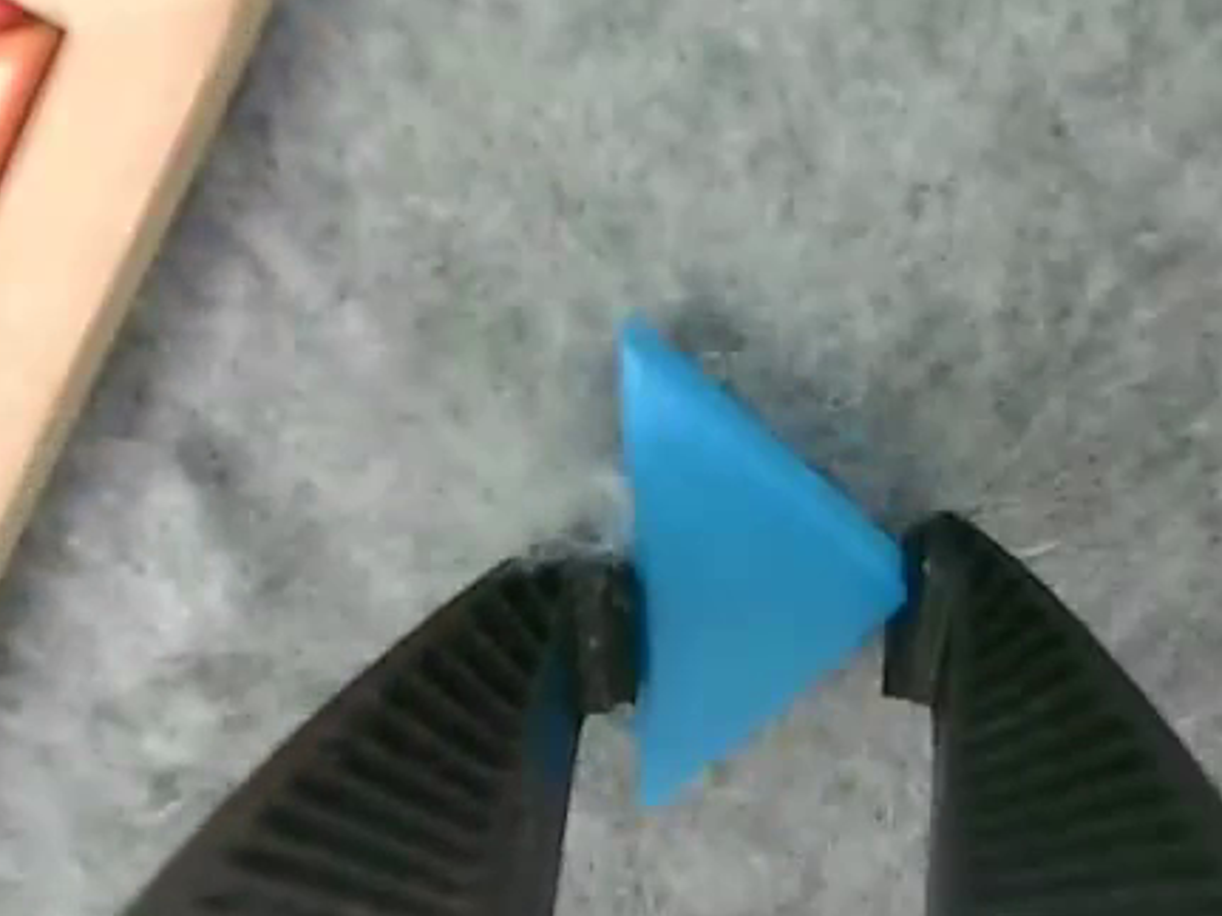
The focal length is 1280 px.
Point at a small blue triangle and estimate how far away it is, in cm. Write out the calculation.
Position in the image: (735, 537)
Opposite edges: (631, 563), (900, 550)
Apparent size = sqrt((900 - 631)^2 + (563 - 550)^2) = 269 px
Physical size ≈ 2.4 cm
Distance = focal length * physical size / apparent size = 1280 * 2.4 / 269 = 11.4 cm
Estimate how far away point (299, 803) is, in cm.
8.8
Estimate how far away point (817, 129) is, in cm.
10.7
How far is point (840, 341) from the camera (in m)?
0.113
